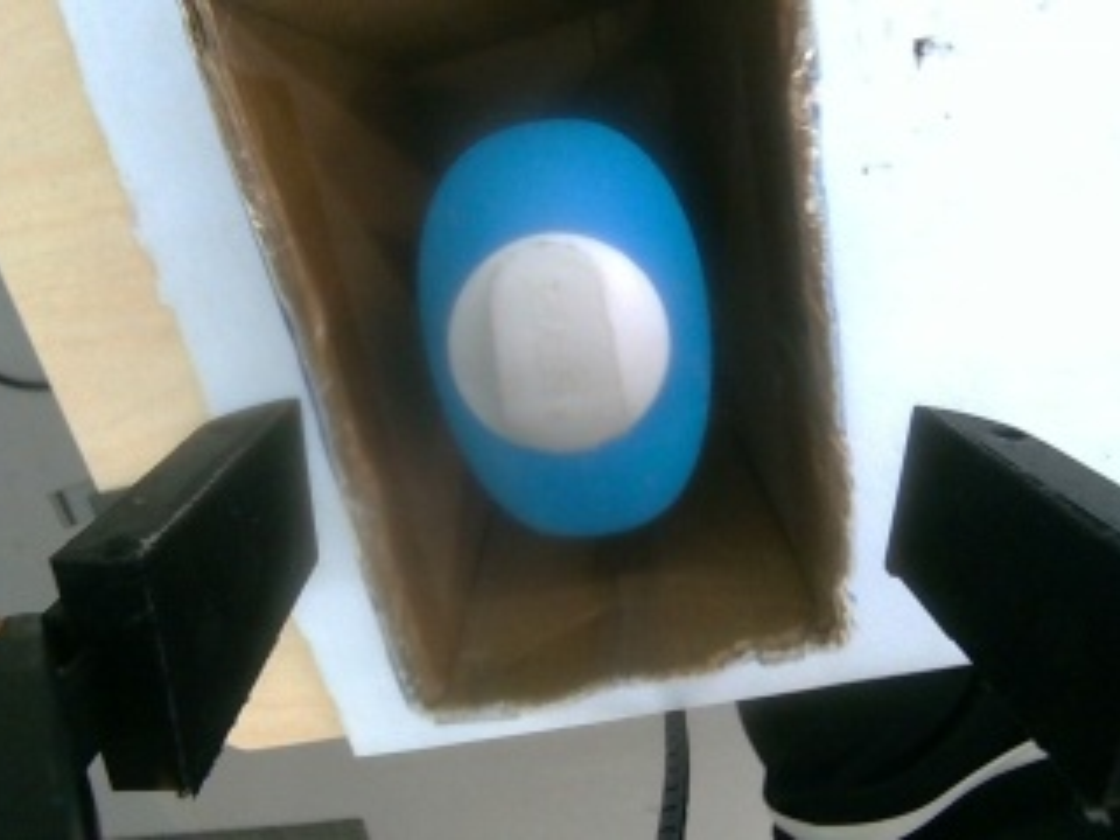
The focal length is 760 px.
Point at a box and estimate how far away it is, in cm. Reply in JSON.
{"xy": [358, 89], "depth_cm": 20.3}
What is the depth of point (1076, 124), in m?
0.26
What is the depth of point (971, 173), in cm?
27.1
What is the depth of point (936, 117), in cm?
26.7
